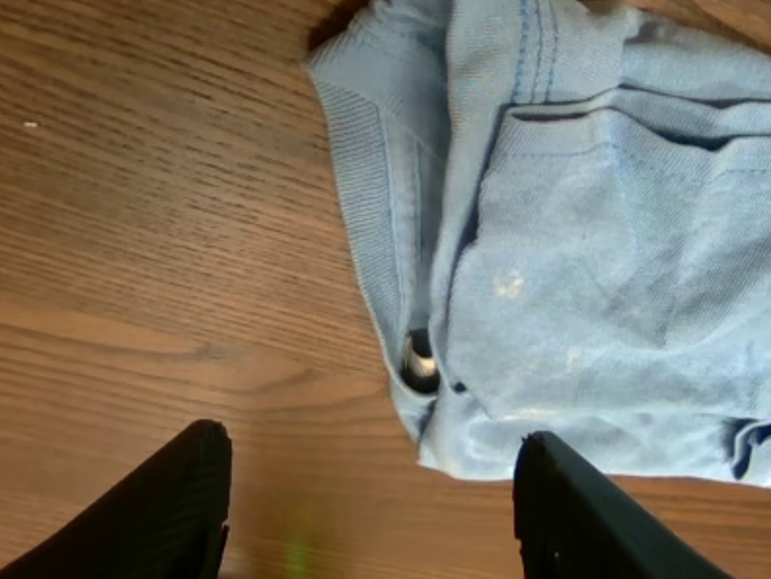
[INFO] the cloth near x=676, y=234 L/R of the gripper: Right
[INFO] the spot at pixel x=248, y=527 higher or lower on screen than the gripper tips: Lower
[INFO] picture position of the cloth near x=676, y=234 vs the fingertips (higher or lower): Higher
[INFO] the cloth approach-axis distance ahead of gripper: 8.9 cm
